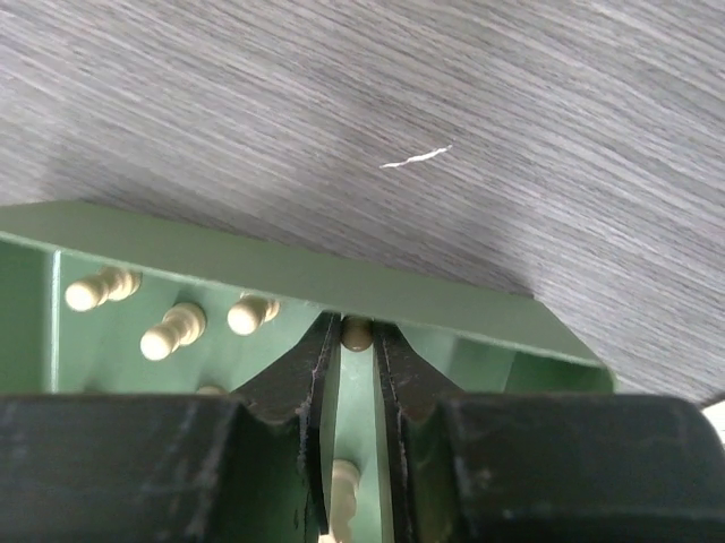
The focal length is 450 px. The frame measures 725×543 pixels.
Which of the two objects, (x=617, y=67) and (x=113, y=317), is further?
(x=113, y=317)

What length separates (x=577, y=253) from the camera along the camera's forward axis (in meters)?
0.161

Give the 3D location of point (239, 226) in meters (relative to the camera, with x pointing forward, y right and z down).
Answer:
(0.170, -0.048, -0.017)

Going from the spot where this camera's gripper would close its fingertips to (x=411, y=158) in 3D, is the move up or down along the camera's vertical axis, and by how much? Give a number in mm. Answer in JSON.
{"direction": "up", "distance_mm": 58}

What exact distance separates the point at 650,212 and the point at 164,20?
18.3 centimetres

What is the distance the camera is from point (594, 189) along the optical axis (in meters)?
0.155

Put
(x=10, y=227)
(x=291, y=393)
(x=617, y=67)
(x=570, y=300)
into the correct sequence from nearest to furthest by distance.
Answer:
(x=291, y=393) → (x=10, y=227) → (x=617, y=67) → (x=570, y=300)

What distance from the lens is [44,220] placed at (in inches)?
5.29

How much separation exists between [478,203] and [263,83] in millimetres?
88

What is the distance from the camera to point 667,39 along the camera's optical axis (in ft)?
0.464

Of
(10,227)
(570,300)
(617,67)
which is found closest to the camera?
(10,227)

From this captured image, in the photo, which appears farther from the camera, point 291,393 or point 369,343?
point 369,343

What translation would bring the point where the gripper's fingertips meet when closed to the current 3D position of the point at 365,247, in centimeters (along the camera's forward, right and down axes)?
(1.8, 0.3, -2.7)

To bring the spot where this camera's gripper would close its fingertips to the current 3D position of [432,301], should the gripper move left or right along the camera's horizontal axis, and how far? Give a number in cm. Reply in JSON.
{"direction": "right", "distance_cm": 2.3}

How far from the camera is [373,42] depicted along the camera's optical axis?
0.490 feet

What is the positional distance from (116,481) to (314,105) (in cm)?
14.5

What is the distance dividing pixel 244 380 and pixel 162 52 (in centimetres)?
12.9

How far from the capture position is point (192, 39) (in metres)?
0.154

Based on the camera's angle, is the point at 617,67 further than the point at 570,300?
No

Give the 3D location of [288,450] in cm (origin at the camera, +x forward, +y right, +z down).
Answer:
(5.0, -0.9, 2.0)

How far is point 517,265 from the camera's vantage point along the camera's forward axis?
16.4 cm

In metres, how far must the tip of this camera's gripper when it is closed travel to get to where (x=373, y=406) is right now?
0.051

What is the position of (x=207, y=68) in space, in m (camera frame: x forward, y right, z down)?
(0.156, -0.055, -0.072)

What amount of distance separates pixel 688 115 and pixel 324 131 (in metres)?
0.123

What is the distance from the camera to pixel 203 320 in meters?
0.178

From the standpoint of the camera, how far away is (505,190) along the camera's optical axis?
158 millimetres

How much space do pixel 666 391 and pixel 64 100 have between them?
25.5 centimetres
